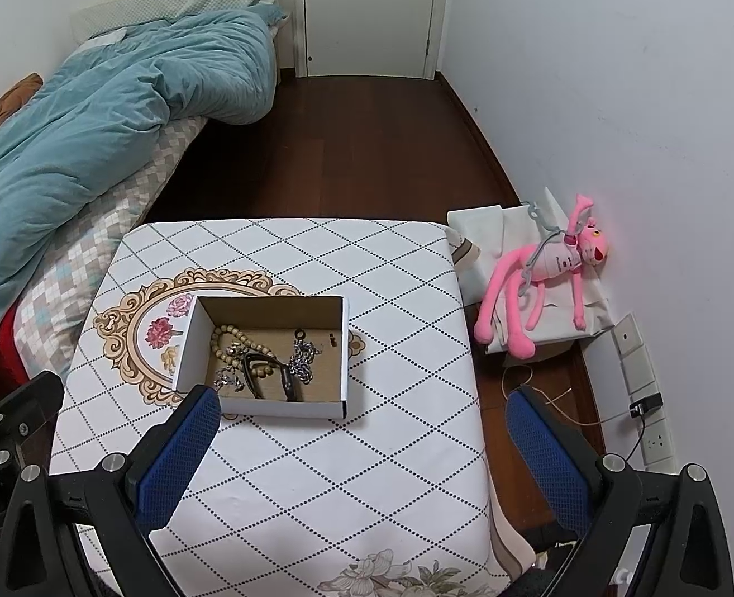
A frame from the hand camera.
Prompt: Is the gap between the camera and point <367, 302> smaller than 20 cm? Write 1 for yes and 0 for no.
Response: 0

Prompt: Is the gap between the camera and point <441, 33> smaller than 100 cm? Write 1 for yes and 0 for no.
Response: 0

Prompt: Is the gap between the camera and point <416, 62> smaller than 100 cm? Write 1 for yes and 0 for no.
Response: 0

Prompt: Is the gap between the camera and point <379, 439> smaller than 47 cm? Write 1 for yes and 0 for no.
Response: 1

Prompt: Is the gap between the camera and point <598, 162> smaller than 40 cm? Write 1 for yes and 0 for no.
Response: 0

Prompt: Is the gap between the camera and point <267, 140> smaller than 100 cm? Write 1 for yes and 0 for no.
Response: 0

